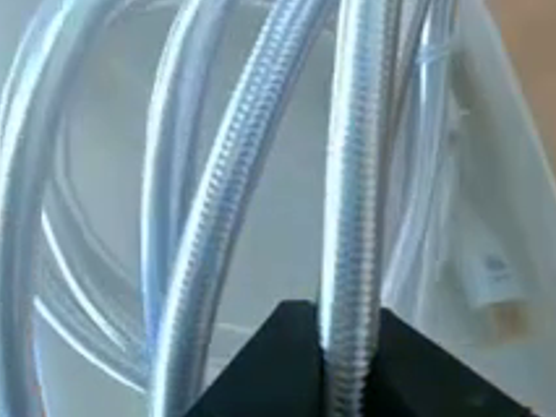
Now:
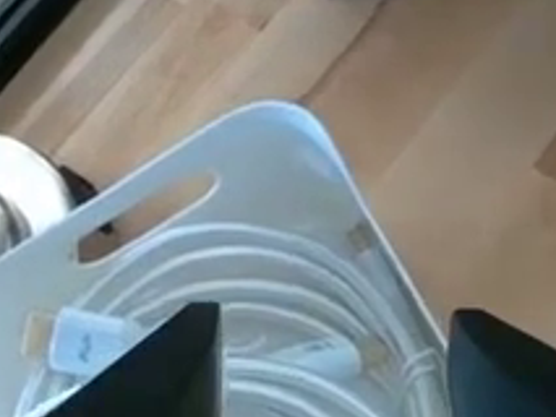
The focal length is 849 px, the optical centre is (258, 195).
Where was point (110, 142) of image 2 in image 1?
out of view
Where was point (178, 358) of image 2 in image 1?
on the gripper
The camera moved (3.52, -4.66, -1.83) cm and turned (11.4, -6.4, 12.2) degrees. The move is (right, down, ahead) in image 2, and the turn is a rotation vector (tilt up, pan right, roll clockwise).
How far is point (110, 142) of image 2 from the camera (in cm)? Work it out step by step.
Same point in image 1: out of view, so can't triangulate
Estimated depth ≈ 38.0 cm
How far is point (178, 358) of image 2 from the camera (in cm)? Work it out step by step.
Same point in image 1: it moves with the camera, so can't triangulate
Estimated depth ≈ 8.9 cm
